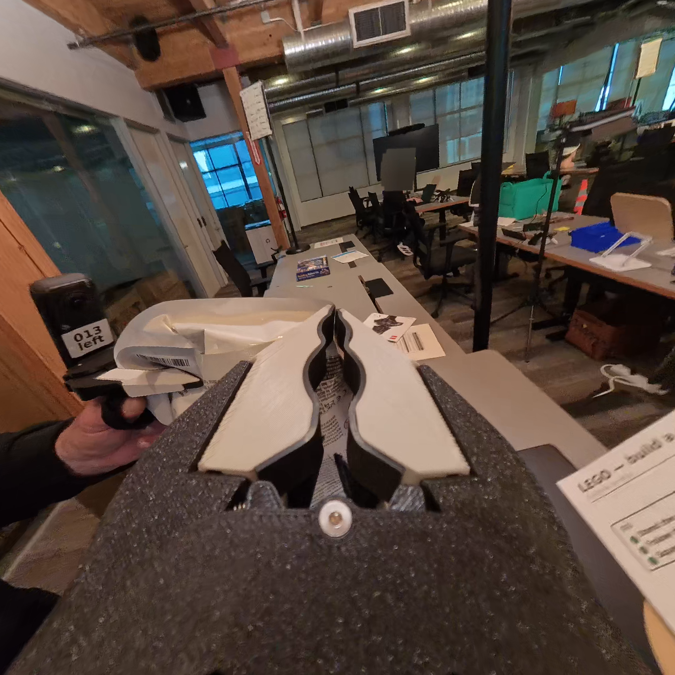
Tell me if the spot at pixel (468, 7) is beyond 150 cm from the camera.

Yes

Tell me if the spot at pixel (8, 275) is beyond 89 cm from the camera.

No

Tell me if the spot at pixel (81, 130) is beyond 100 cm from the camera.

Yes

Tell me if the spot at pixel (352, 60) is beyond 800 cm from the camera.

No

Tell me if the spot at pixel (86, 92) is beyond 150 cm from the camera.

Yes

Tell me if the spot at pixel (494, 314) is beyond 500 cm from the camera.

No

